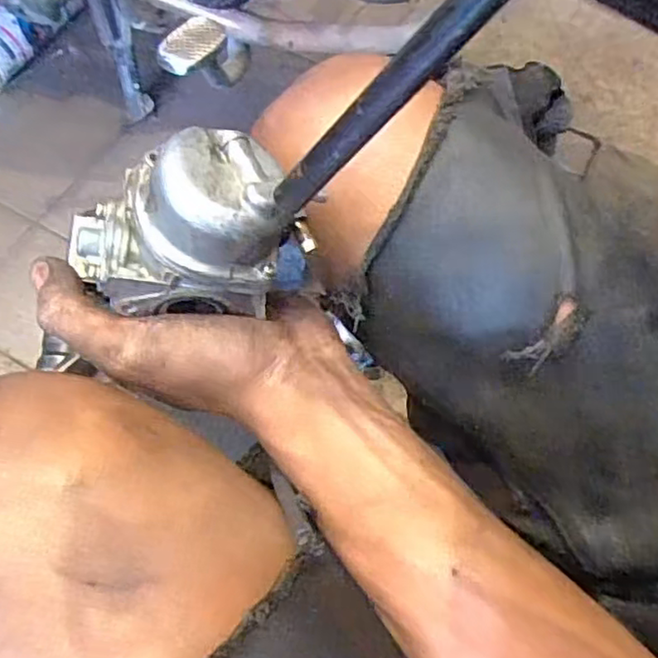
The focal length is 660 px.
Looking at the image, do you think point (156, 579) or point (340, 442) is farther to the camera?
point (340, 442)

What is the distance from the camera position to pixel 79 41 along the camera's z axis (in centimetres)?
95.2

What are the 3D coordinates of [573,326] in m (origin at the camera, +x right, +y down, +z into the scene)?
(0.110, -0.001, 0.297)

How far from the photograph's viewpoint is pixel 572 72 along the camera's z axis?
93.4cm

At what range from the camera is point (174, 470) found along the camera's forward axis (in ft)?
0.769

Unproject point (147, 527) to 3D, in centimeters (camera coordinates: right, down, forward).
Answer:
(-5.9, 6.5, 21.6)

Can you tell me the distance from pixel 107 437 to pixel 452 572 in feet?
0.432

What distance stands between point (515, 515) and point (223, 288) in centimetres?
22.6

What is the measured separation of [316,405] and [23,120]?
821 millimetres

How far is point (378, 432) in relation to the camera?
0.878ft

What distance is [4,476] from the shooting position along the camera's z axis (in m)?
0.208

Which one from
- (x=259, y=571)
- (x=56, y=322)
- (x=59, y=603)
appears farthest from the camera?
(x=56, y=322)

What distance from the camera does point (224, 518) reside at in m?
0.231

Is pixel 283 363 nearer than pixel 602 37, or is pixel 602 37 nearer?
pixel 283 363

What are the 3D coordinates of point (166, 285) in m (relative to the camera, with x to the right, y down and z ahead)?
(-0.062, -0.017, 0.251)

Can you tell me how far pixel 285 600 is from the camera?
0.215 meters

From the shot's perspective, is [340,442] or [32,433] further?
[340,442]

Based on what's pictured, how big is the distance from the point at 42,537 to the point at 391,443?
0.428ft

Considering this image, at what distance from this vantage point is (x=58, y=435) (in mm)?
221

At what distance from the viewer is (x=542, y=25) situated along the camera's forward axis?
0.969m

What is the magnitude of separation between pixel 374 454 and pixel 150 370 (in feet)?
0.312

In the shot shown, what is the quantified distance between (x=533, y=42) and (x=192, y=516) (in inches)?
37.07

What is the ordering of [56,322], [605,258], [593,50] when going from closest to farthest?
[56,322]
[605,258]
[593,50]
